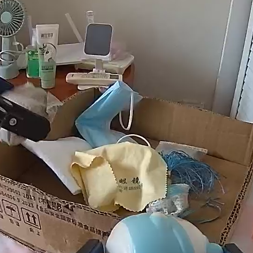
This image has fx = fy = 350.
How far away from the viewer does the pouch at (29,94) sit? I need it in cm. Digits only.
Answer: 24.9
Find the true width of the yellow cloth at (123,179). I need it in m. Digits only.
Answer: 0.096
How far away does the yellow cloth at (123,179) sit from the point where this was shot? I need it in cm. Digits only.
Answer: 37.2
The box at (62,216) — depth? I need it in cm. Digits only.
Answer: 26.8
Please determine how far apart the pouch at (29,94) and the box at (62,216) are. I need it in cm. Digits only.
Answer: 9.9
